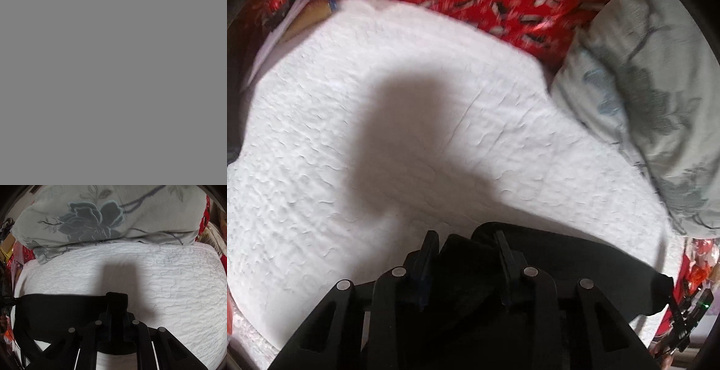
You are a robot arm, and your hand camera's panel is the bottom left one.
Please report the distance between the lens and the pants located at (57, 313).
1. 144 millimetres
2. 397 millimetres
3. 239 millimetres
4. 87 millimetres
1
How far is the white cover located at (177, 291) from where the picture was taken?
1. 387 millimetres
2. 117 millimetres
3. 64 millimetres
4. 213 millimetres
2
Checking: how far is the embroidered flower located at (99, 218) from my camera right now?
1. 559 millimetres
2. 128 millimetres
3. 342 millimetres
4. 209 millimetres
2
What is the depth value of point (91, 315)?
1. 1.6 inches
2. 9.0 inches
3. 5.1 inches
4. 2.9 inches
3
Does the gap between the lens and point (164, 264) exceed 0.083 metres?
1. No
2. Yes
2
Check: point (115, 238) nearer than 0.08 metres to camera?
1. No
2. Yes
1
